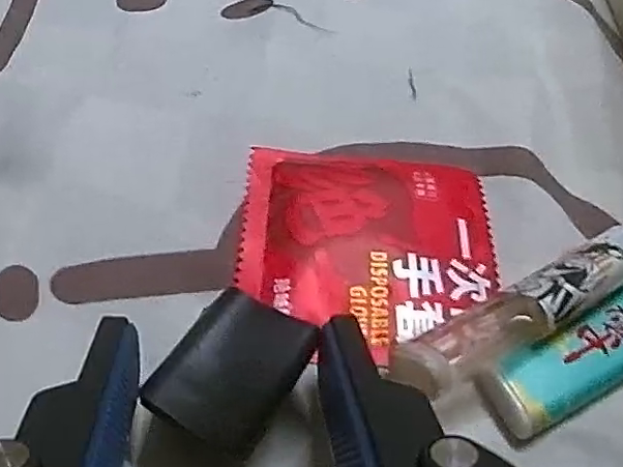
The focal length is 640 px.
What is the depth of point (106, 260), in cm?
15.2
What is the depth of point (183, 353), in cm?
11.0
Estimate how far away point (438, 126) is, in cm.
18.5
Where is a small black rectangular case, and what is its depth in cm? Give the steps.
Position in the image: (227, 376)
Edge pixels: (184, 336), (282, 403)
Span in the image = sqrt((282 - 184)^2 + (403 - 336)^2) = 119 px
Real span: about 2.1 cm
Depth = focal length * real span / span in the image = 640 * 2.1 / 119 = 11.3 cm
